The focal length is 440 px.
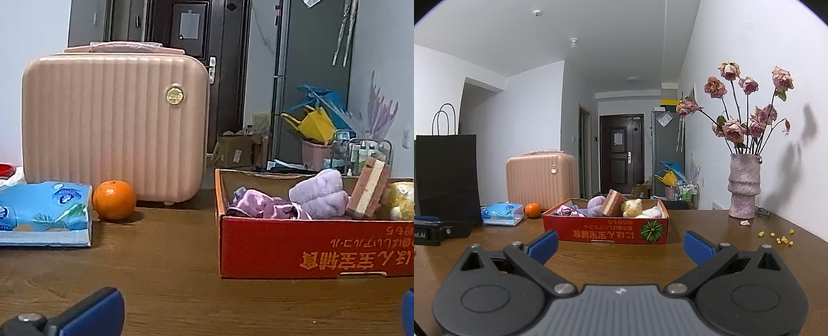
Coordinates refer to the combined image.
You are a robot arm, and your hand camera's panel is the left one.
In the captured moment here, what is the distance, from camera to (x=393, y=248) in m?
0.445

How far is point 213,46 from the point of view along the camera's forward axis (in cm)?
483.1

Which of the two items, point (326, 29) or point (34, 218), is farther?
point (326, 29)

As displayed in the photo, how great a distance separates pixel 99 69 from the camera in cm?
64.2

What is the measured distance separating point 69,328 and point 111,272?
0.369 metres

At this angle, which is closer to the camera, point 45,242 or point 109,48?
point 45,242

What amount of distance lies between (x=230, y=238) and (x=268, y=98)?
4628 mm

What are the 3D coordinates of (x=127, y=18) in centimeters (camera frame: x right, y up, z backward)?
(-81.4, 147.2, -412.8)

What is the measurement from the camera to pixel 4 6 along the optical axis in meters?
2.671

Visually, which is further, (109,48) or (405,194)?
(109,48)

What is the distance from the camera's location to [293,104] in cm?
312.5

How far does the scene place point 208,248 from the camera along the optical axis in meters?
0.542

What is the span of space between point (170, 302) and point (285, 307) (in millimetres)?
110

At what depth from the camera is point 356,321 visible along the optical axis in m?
0.370

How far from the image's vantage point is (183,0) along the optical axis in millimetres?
4733

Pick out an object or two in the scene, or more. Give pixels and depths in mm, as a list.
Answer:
- wooden table (162, 290): 427 mm
- pink case (115, 126): 659 mm

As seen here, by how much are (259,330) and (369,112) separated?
2.473m

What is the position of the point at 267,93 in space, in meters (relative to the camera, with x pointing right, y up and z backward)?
(0.668, 0.858, -4.910)
